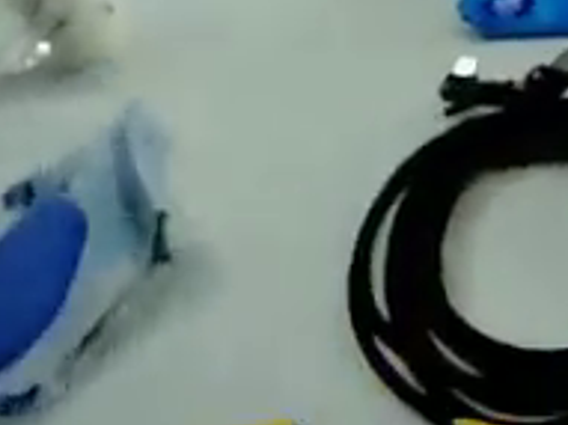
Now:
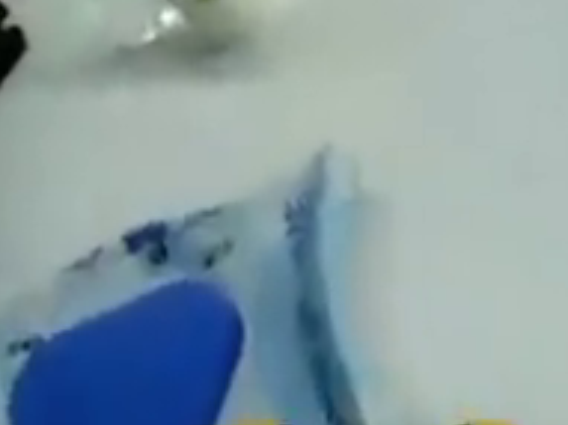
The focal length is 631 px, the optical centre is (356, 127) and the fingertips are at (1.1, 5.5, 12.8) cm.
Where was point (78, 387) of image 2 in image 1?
out of view
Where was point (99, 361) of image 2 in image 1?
out of view
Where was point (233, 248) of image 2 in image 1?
[78, 172]
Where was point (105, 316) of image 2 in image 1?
out of view
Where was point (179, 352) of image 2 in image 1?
[42, 253]
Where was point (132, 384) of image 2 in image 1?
[10, 289]
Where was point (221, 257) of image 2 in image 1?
[71, 180]
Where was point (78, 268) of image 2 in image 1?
out of view
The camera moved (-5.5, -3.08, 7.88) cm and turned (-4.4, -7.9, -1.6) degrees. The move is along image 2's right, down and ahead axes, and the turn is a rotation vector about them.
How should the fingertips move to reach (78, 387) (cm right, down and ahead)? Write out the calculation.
Same point in image 1: out of view, so can't triangulate
Depth: about 18.6 cm
Right of the camera: about -9.4 cm
Down from the camera: about 8.9 cm
From the fingertips = (right, down, depth) - fingertips = (-9.4, 8.9, 18.6) - (1.1, 5.5, 12.8) = (-10.5, 3.4, 5.8) cm
If I closed now, would that point be between the fingertips? no
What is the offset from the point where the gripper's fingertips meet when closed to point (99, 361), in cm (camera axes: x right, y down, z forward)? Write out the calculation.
Same point in image 1: out of view, so can't triangulate
Depth: about 19.1 cm
Right of the camera: about -8.7 cm
Down from the camera: about 8.0 cm
From the fingertips = (right, down, depth) - fingertips = (-8.7, 8.0, 19.1) - (1.1, 5.5, 12.8) = (-9.8, 2.5, 6.3) cm
If I closed now, would that point be between the fingertips? no
